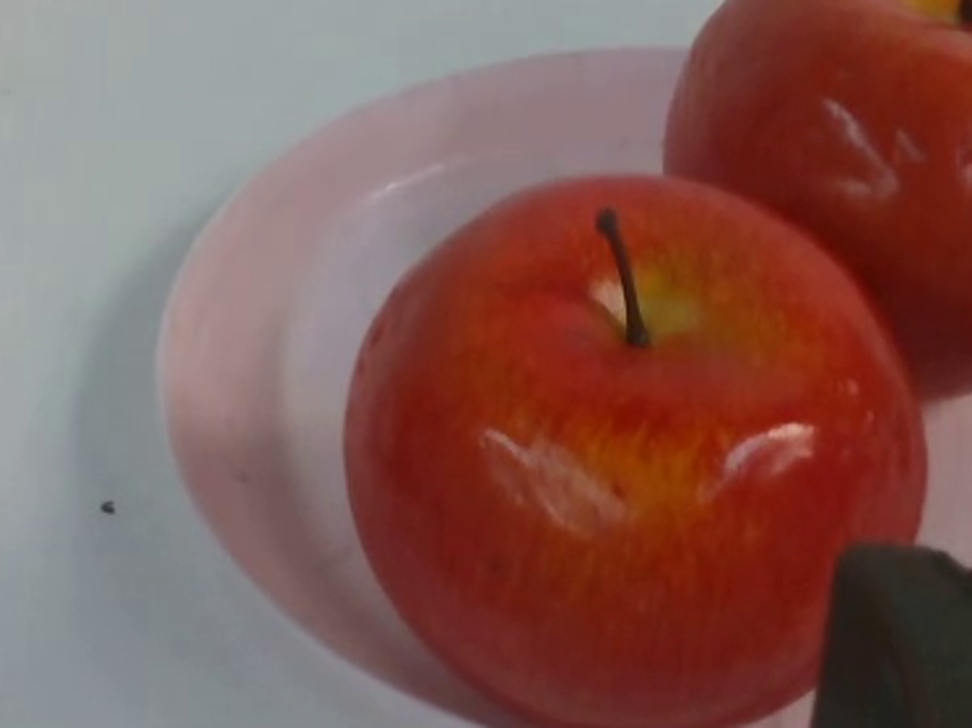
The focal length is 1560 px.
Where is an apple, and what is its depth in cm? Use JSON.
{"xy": [630, 412], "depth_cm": 18.8}
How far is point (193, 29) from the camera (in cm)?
39.8
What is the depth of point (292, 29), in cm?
39.6
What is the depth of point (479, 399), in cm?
19.3
